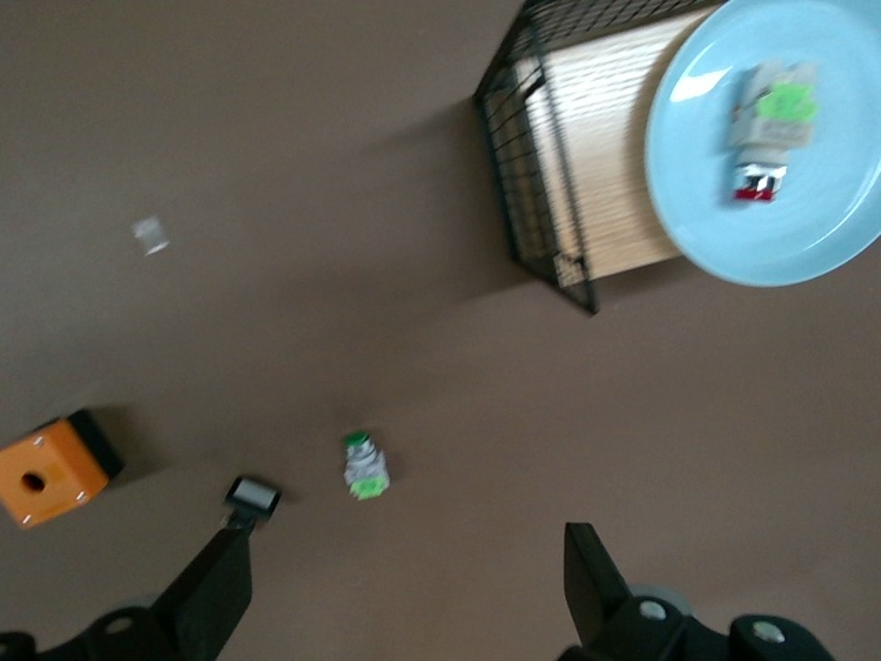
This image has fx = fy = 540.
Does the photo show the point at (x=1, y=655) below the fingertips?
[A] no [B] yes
[B] yes
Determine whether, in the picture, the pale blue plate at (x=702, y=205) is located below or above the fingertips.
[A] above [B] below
[A] above
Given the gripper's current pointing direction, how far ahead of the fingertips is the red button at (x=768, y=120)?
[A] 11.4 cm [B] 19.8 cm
[B] 19.8 cm
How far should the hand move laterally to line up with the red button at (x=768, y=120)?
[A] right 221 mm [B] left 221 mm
[A] right 221 mm
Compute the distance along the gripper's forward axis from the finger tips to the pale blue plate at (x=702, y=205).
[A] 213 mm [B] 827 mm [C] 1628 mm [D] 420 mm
[A] 213 mm
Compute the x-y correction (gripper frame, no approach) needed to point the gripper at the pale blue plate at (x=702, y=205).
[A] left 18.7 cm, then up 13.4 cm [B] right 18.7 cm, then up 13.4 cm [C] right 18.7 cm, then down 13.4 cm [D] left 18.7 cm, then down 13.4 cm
[B] right 18.7 cm, then up 13.4 cm
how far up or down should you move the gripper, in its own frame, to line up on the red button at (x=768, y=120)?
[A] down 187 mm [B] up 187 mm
[B] up 187 mm
